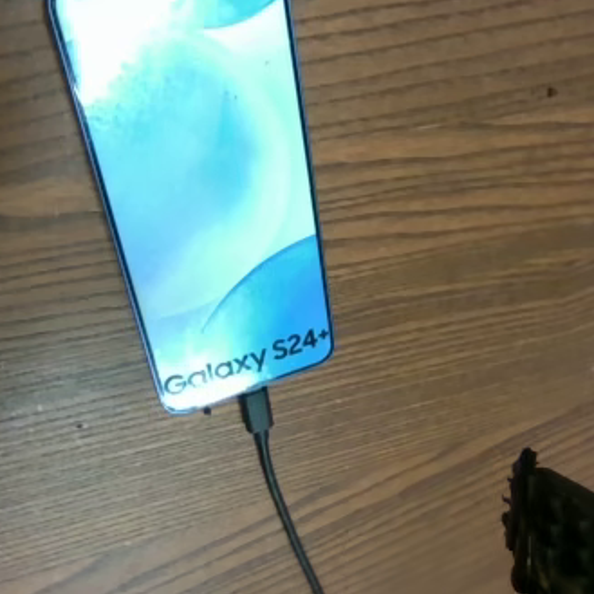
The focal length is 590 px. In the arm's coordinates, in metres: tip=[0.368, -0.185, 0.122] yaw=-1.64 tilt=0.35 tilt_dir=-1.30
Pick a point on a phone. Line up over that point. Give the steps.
Phone: pixel (170, 24)
Spot straight below the gripper: (115, 267)
Gap right in the image: about 0.021 m
Gap up in the image: about 0.079 m
Image right, in the arm's axes = (cos(yaw), sin(yaw)) = (cos(-1.64), sin(-1.64)) = (-0.069, -0.998)
Image up, in the arm's axes = (-sin(yaw), cos(yaw)) = (0.998, -0.069)
Move = gap right * image right + gap up * image up = 0.021 * (-0.069, -0.998) + 0.079 * (0.998, -0.069) = (0.077, -0.026) m
Target = tip + move = (0.368, -0.185) + (0.077, -0.026) = (0.445, -0.211) m
Length of the move = sqrt(0.077^2 + (-0.026)^2) = 0.081 m
Lined up to begin with (within 0.02 m)? 0.081 >= 0.02, so no
